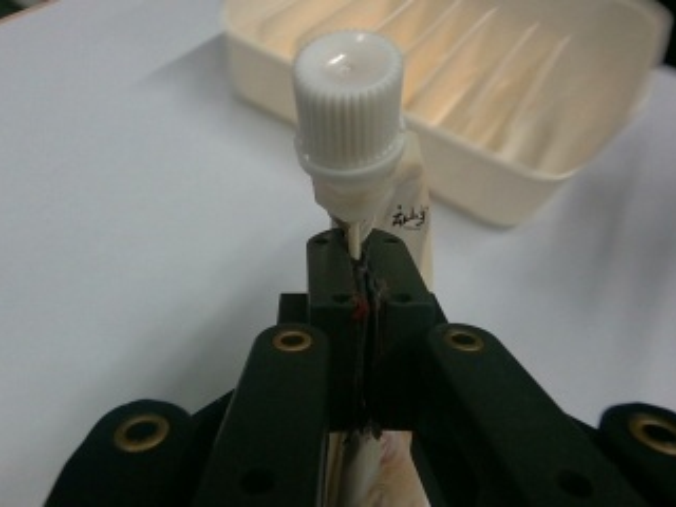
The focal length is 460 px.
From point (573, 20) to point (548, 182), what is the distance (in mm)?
128

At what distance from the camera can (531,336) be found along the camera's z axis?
0.236 meters

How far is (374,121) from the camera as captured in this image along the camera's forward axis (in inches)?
2.95

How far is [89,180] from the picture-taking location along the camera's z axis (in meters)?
0.249

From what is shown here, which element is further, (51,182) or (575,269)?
(575,269)

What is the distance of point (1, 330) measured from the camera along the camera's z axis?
0.191m

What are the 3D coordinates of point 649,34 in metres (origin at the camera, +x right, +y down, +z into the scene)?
(0.173, -0.122, 0.265)

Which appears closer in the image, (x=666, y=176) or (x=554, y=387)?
(x=554, y=387)

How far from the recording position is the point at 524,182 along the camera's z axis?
23.8 centimetres

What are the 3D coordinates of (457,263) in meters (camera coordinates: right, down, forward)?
(0.065, 0.005, 0.257)

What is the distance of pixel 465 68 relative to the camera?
300mm

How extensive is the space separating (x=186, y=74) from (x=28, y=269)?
179mm

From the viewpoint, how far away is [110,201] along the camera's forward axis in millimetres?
243

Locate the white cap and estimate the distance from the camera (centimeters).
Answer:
(347, 100), 7.1 centimeters

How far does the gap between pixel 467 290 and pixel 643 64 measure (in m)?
0.151

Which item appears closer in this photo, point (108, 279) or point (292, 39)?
point (108, 279)

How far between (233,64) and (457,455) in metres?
0.275

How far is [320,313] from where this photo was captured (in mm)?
77
